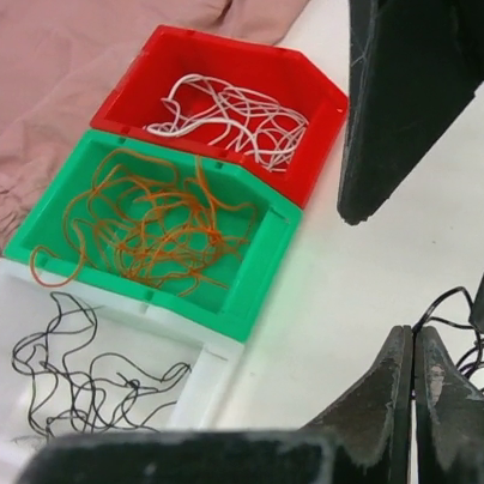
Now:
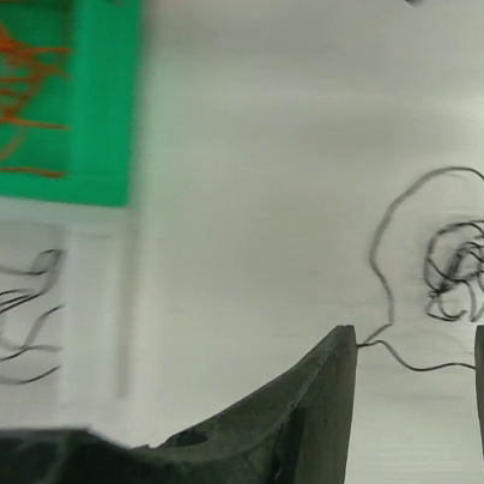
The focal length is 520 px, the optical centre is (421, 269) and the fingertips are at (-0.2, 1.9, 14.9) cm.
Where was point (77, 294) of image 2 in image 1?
[192, 392]
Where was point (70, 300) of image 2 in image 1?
[184, 396]
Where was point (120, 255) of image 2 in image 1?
[228, 375]
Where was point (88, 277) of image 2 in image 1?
[204, 382]
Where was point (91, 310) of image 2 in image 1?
[197, 407]
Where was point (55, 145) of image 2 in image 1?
[213, 296]
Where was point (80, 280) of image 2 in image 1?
[198, 384]
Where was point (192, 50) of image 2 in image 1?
[317, 258]
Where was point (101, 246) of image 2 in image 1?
[219, 365]
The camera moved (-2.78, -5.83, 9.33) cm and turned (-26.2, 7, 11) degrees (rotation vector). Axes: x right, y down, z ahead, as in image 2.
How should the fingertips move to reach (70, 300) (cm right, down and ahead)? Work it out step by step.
Match in image 1: (184, 396)
Lens distortion: small
Without the rotation = (184, 396) rotated by (26.2, -7, -11) degrees = (116, 207)
Parallax in y = 207 - 300 = -93 px
Pixels from centre = 207 - 269 = -62 px
Depth = (focal length * move down - pixels from centre * move ahead) / parallax = (520 * (-5.83) - (-62) * 9.33) / (-93) = (-3031.6 - (-578.46)) / (-93) = -2453.14 / (-93) = 26.4 cm
Right of the camera: about -18.1 cm
Down from the camera: about 1.6 cm
Offset = (right, down, depth) - fingertips = (-18.1, 1.6, 26.4) - (-0.2, 1.9, 14.9) = (-17.9, -0.3, 11.5) cm
Between the fingers? no
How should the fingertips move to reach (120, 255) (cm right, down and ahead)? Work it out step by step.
Match in image 1: (228, 375)
Lens distortion: small
Without the rotation = (228, 375) rotated by (26.2, -7, -11) degrees = (154, 177)
Parallax in y = 177 - 255 = -78 px
Pixels from centre = 177 - 269 = -92 px
Depth = (focal length * move down - pixels from centre * move ahead) / parallax = (520 * (-5.83) - (-92) * 9.33) / (-78) = (-3031.6 - (-858.36)) / (-78) = -2173.24 / (-78) = 27.9 cm
Right of the camera: about -16.4 cm
Down from the camera: about -0.8 cm
Offset = (right, down, depth) - fingertips = (-16.4, -0.8, 27.9) - (-0.2, 1.9, 14.9) = (-16.2, -2.7, 13.0) cm
Between the fingers? no
